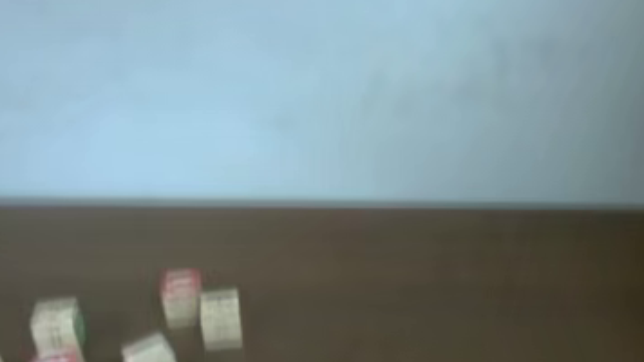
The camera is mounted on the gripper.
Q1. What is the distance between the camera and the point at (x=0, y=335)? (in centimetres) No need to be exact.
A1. approx. 51 cm

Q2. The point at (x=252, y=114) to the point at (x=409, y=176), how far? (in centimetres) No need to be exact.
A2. approx. 19 cm

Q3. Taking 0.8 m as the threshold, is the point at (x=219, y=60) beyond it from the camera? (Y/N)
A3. N

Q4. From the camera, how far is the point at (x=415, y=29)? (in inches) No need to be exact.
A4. approx. 23 in

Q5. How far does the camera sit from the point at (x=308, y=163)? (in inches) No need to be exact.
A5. approx. 26 in

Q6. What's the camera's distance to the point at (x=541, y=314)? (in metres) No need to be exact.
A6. approx. 0.50 m

